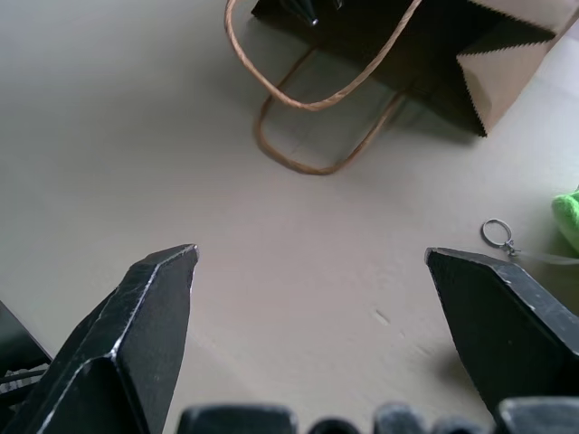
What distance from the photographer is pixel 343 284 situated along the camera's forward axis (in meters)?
0.20

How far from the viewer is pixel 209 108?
0.822 feet

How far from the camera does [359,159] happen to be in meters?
0.24

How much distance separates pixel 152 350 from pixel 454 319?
7.1cm

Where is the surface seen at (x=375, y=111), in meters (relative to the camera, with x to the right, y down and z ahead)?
(0.064, -0.074, 0.252)

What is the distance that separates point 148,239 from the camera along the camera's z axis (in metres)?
0.21

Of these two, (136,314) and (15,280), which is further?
(15,280)

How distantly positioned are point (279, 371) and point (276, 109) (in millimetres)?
170

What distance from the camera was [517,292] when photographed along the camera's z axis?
0.223ft

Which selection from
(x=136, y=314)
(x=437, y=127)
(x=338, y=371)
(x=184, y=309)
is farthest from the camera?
(x=437, y=127)

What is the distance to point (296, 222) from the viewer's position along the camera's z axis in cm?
21.7

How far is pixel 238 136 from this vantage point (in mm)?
242

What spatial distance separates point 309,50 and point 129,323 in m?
0.26

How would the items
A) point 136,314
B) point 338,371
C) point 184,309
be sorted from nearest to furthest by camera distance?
1. point 136,314
2. point 184,309
3. point 338,371

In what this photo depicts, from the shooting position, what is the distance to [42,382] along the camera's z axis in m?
0.05

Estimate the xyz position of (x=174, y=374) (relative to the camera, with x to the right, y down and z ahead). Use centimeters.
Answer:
(-2.5, 3.5, 7.9)

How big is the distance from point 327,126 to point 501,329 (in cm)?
19.6

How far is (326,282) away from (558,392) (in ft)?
0.47

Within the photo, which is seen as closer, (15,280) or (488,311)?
(488,311)

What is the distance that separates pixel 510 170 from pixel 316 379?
0.18 m

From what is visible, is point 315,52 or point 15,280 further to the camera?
point 315,52

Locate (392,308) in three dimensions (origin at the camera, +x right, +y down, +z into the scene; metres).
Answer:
(0.058, 0.050, 0.194)

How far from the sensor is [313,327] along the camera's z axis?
189 millimetres
